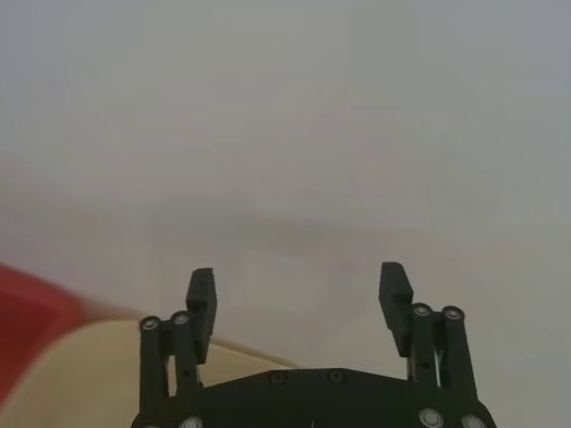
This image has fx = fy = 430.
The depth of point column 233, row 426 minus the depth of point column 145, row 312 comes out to -7.8 in.
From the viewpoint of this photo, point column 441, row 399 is 4.2 in away.
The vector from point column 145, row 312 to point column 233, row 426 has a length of 8.5 in.
